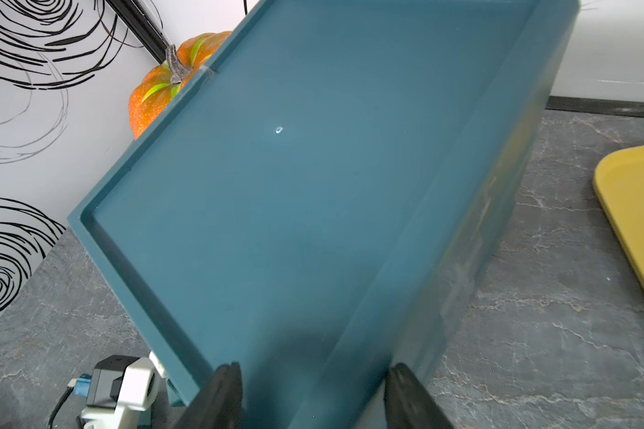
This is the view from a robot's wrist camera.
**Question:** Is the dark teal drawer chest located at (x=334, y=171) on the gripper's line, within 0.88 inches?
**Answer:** No.

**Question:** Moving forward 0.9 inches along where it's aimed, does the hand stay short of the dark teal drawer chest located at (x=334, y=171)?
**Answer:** Yes.

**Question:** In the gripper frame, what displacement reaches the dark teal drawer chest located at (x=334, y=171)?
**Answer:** Right by 0.3 inches, up by 1.7 inches, forward by 2.1 inches.

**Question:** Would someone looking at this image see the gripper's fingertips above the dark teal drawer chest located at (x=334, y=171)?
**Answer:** No.

